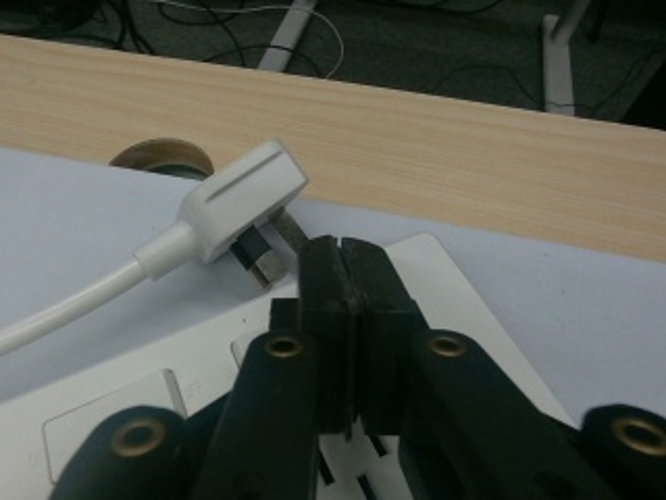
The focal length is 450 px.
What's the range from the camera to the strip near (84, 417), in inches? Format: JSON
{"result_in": 3.7}
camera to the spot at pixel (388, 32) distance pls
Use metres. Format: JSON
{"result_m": 1.379}
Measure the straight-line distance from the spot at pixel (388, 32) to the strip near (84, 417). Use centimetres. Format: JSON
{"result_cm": 147.7}
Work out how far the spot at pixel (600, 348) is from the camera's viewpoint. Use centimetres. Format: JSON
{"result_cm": 14.2}
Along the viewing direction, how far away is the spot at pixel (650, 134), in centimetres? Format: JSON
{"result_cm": 23.2}
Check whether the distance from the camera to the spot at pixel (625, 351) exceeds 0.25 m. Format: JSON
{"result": false}
